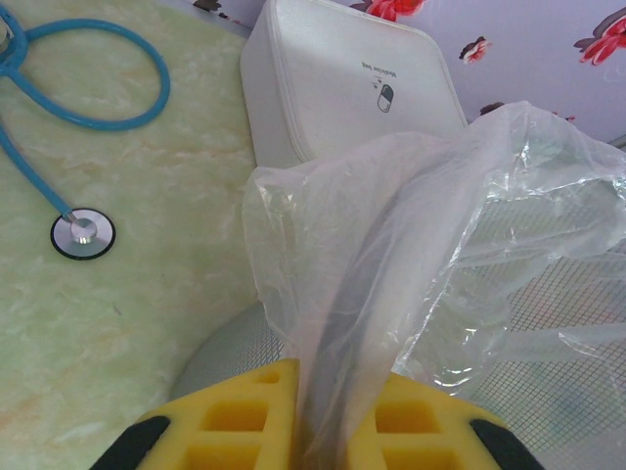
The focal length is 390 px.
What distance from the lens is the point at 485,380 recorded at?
24.2 centimetres

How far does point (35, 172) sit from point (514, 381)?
15.08 inches

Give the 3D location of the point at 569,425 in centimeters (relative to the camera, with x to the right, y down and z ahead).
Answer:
(15.1, 11.2, 22.4)

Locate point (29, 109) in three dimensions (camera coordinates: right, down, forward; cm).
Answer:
(-24.4, -10.8, 32.7)

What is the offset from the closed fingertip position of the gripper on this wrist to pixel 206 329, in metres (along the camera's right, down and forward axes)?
(-0.095, 0.054, 0.243)

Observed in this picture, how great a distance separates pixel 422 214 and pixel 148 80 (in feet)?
1.280

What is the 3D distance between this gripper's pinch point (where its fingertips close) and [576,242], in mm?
170

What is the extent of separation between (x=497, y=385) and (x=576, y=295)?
0.243 ft

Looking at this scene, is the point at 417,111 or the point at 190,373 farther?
the point at 417,111

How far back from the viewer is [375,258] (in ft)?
0.286

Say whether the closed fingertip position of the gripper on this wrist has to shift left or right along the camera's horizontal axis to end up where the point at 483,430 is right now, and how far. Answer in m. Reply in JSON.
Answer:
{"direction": "right", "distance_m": 0.027}

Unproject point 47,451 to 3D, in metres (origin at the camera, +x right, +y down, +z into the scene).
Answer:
(-0.182, 0.149, 0.261)

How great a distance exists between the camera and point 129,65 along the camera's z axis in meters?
0.386

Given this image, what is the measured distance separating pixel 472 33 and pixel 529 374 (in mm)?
473

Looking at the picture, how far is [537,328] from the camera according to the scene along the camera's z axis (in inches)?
8.96

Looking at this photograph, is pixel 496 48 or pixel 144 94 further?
pixel 496 48

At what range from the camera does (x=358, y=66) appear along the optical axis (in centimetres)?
41.6

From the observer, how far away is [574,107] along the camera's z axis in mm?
664

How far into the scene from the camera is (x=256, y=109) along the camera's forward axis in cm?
40.7

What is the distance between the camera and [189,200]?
37.0cm

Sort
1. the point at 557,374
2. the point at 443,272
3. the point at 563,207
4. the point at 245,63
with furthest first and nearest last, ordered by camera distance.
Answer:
the point at 245,63 → the point at 557,374 → the point at 563,207 → the point at 443,272

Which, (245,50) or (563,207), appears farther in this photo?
(245,50)

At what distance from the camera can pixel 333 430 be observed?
7.1 cm

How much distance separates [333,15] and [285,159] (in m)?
0.191

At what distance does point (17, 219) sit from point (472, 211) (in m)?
0.338

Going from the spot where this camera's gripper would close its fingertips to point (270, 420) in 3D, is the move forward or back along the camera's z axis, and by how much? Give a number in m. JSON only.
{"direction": "back", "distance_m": 0.030}

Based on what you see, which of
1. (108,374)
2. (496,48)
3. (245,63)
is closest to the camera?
(108,374)
